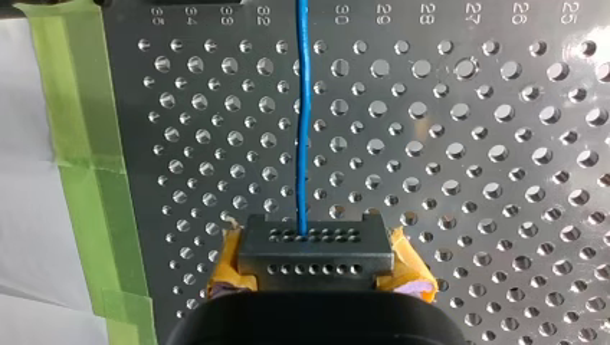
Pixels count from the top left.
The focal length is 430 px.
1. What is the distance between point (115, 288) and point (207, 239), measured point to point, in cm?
9.0 centimeters
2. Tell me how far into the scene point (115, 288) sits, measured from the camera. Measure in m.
0.312 meters
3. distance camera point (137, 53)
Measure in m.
0.243 meters
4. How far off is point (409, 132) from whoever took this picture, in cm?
22.3 centimeters
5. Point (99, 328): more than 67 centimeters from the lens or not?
no
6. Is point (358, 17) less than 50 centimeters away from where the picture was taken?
yes
